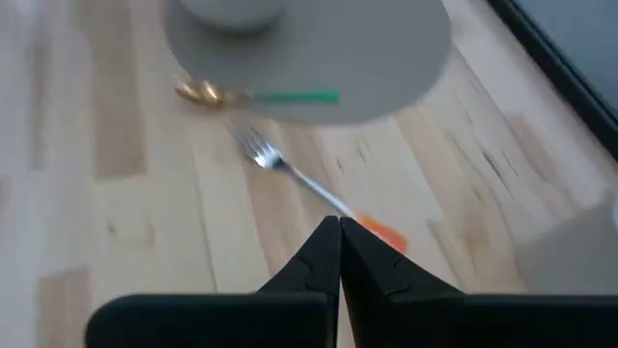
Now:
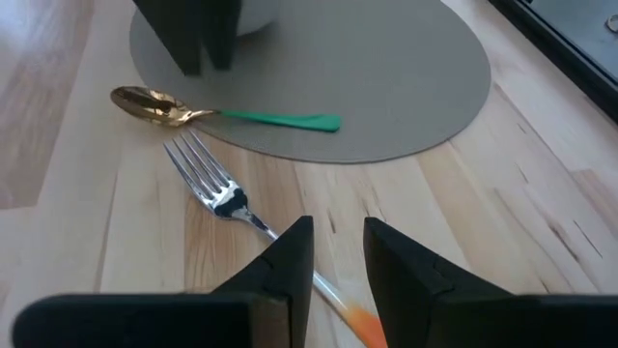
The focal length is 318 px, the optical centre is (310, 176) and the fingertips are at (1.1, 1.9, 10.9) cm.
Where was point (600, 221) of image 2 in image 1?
[519, 150]
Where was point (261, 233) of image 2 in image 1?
[294, 176]
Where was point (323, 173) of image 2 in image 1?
[330, 133]
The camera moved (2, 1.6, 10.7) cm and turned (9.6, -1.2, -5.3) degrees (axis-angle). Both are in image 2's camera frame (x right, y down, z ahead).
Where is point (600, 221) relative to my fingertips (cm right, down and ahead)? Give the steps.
Same point in image 1: (519, 150)
Lens distortion: small
Without the rotation = (519, 150) rotated by (-9.6, 1.2, 5.3) degrees = (529, 224)
Parallax in x = 529 - 600 = -71 px
Pixels from centre = 529 - 310 = 219 px
Depth = (focal length * move right - pixels from centre * move ahead) / parallax = (318 * 2 - 219 * 10.7) / (-71) = (636 - 2343.3) / (-71) = -1707.3 / (-71) = 24.0 cm
Right of the camera ≈ 22.1 cm
Down from the camera ≈ 3.4 cm
From the fingertips = (right, down, depth) - fingertips = (22.1, 3.4, 24.0) - (1.1, 1.9, 10.9) = (21.0, 1.5, 13.1) cm
Between the fingers? no
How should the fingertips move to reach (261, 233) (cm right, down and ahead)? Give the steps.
Same point in image 1: (294, 176)
Lens distortion: small
Without the rotation = (294, 176) rotated by (-9.6, 1.2, 5.3) degrees = (298, 228)
Parallax in x = 298 - 261 = 37 px
Pixels from centre = 298 - 310 = -12 px
Depth = (focal length * move right - pixels from centre * move ahead) / parallax = (318 * 2 - (-12) * 10.7) / 37 = (636 - (-128.4)) / 37 = 764.4 / 37 = 20.7 cm
Right of the camera = (x - centre x) * depth / focal length = (261 - 310) * 20.7 / 318 = -3.2 cm
Down from the camera = (y - centre y) * depth / focal length = (233 - 176) * 20.7 / 318 = 3.7 cm
From the fingertips = (right, down, depth) - fingertips = (-3.2, 3.7, 20.7) - (1.1, 1.9, 10.9) = (-4.3, 1.8, 9.8) cm
Between the fingers? no
